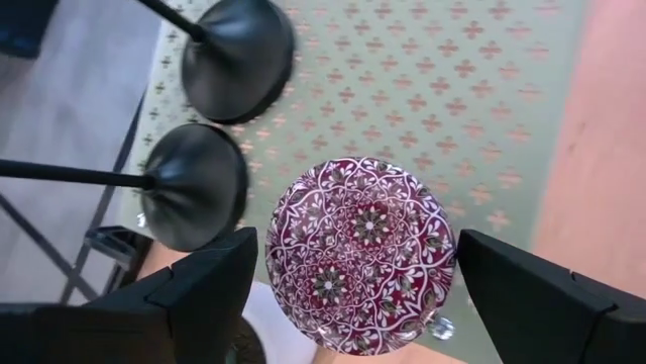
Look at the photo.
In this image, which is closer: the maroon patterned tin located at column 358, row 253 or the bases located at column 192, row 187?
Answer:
the maroon patterned tin
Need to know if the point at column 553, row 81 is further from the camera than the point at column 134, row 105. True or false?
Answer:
false
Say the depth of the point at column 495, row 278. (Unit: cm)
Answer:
~8.6 cm
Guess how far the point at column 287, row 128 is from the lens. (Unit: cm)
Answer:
~16.2 cm
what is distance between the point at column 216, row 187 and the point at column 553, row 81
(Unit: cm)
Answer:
~14.7 cm
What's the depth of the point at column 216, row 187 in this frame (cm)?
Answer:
~15.4 cm
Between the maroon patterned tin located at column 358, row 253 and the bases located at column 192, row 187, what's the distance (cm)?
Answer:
~8.8 cm
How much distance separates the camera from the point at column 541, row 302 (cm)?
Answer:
~7.0 cm
